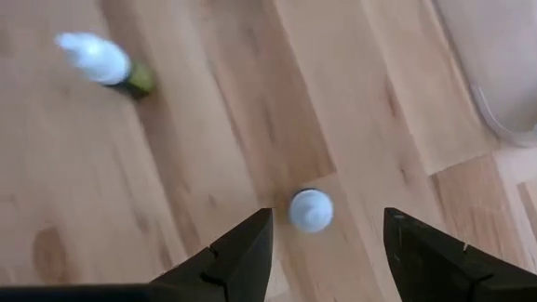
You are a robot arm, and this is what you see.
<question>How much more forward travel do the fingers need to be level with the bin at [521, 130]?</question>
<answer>62 mm in the pointing direction.</answer>
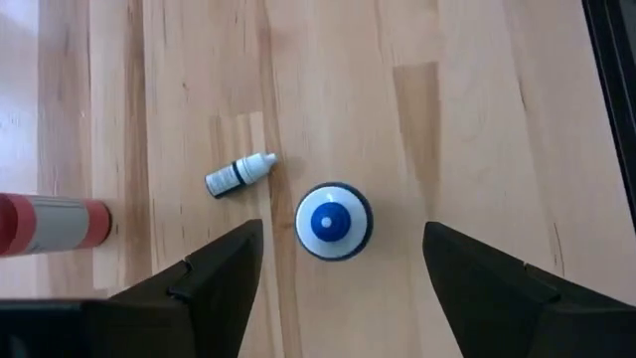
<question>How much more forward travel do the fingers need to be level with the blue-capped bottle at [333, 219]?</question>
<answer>10 mm in the pointing direction.</answer>
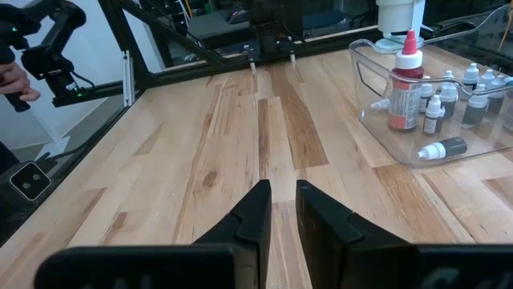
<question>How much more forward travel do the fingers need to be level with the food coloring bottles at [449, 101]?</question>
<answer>235 mm in the pointing direction.</answer>
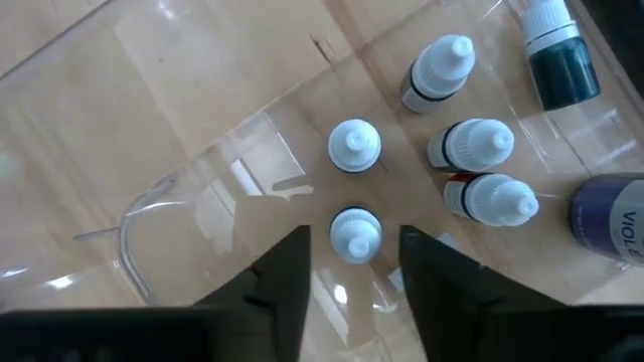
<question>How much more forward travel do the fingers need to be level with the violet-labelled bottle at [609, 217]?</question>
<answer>9 mm in the pointing direction.</answer>
